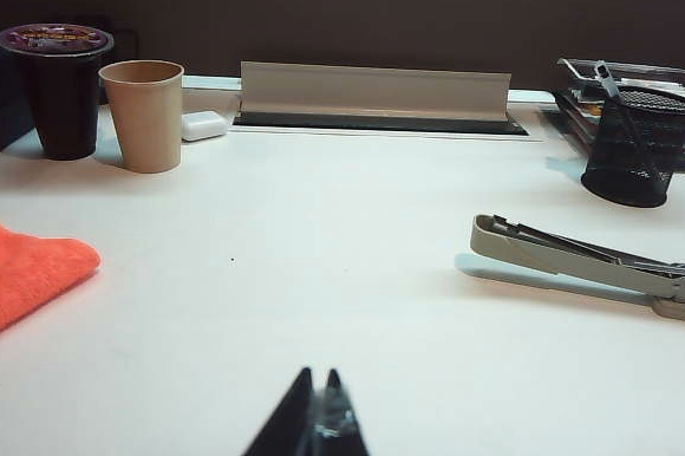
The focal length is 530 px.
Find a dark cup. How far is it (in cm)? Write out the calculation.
Position in the image: (57, 54)
Endpoints: (38, 133), (57, 24)
Span in the image = √((57 − 38)² + (133 − 24)²) = 111 px
Physical span ≈ 10.7 cm
Distance from the camera = focal length × physical span ÷ span in the image = 530 × 10.7 ÷ 111 = 51.1 cm
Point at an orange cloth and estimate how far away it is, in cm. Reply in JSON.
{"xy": [31, 269], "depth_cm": 34.6}
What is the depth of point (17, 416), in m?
0.27
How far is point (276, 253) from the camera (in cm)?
41.8
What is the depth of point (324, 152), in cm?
59.9
